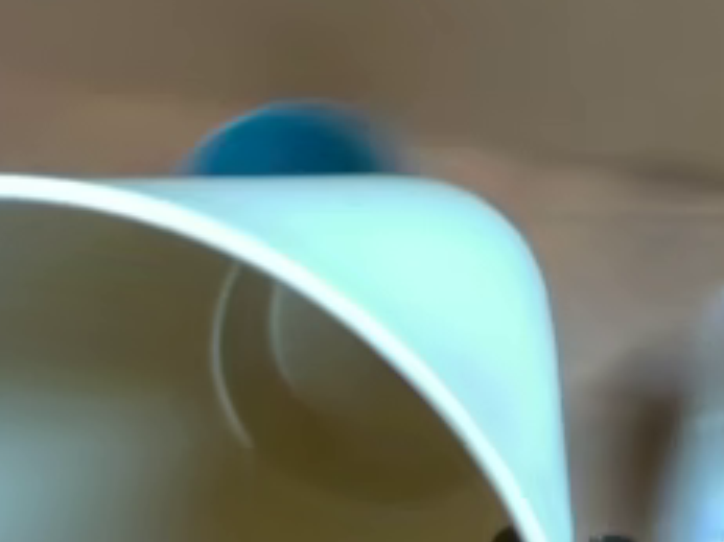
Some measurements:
Measure how much further back the spot at pixel (687, 283) is relative to the spot at pixel (644, 42). (Unit: centimeters)
Approximately 8.4 centimetres
How far off is the spot at pixel (687, 283) from the spot at pixel (277, 142), in centimeters?
Approximately 28.1 centimetres
How far does the camera sit from the spot at pixel (427, 145), in centimeters?
Approximately 63.2 centimetres
Please report the distance between the lens and the spot at pixel (277, 142). (Unit: centimeters)
Approximately 44.7 centimetres
Let me know the depth of the spot at pixel (180, 151). (Unit: centimeters)
Approximately 62.9 centimetres
Report the depth value at the spot at pixel (48, 148). (Unit: centimeters)
Approximately 62.7 centimetres
What's the camera's distance to the spot at pixel (123, 114), in centimeters?
Approximately 63.8 centimetres
what's the real distance the spot at pixel (123, 114) to the spot at pixel (427, 145)
(Unit: centimeters)
Approximately 17.9 centimetres
